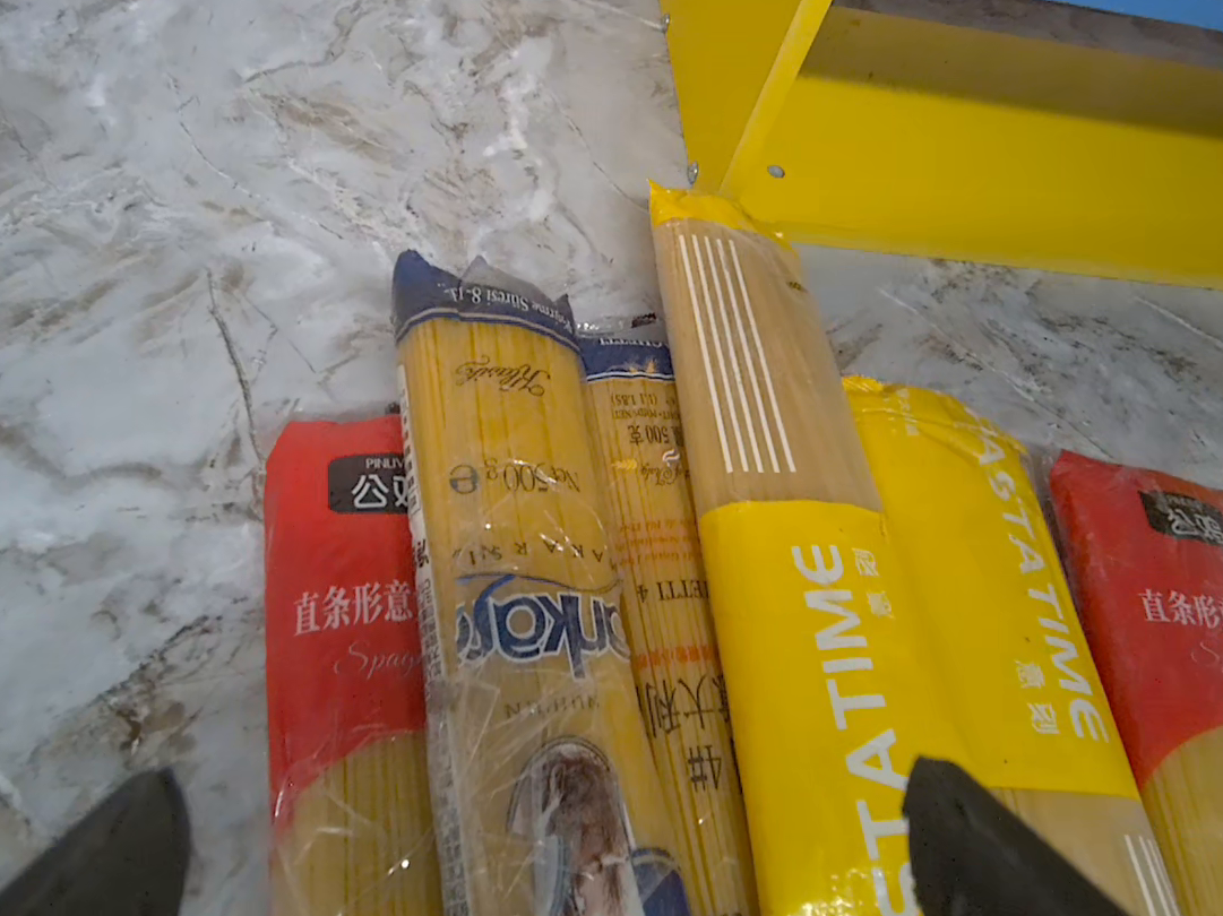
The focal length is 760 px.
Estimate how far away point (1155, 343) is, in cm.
40.5
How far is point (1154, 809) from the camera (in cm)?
25.3
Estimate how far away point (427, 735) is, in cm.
20.9
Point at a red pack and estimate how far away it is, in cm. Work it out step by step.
Location: (343, 634)
Endpoints: (332, 424), (348, 753)
Apparent size = sqrt((348 - 332)**2 + (753 - 424)**2) = 329 px
True size ~ 9.9 cm
Depth = focal length * true size / apparent size = 760 * 9.9 / 329 = 22.9 cm
